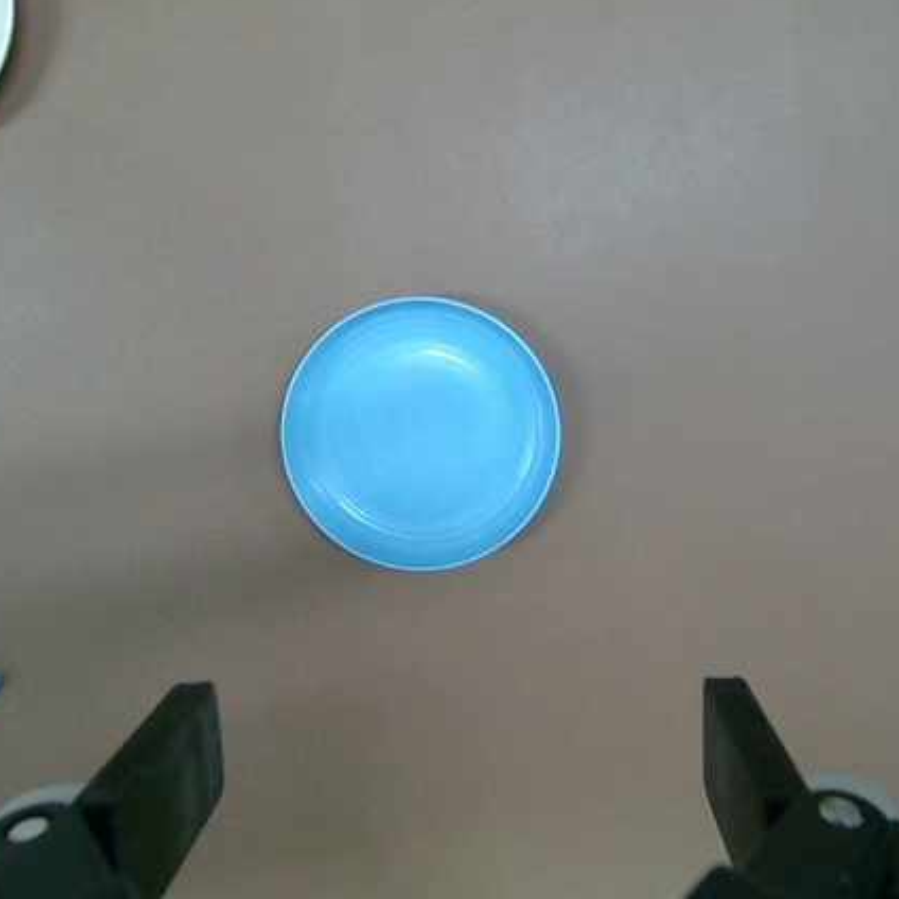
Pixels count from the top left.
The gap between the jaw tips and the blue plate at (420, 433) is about 0.444 m.
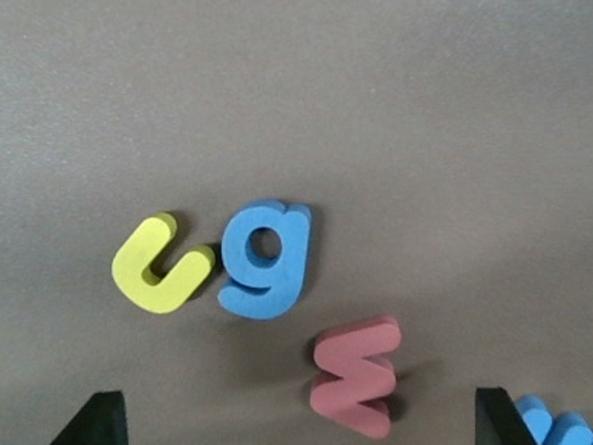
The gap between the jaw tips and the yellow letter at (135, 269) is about 0.059 m.
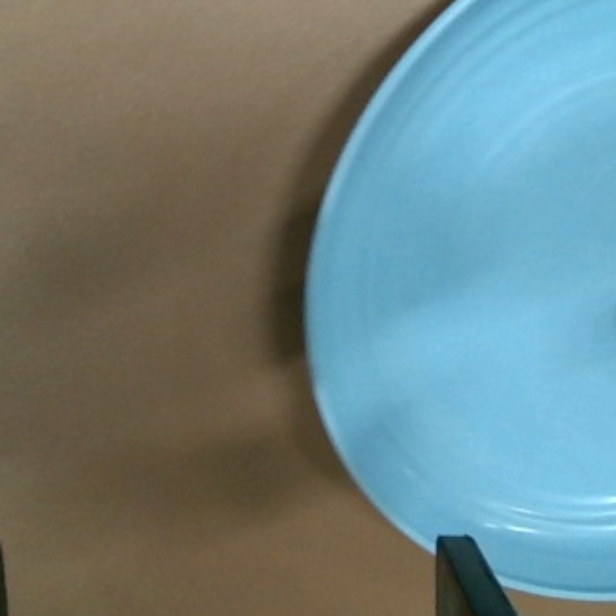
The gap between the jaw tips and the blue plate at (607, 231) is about 0.134 m.
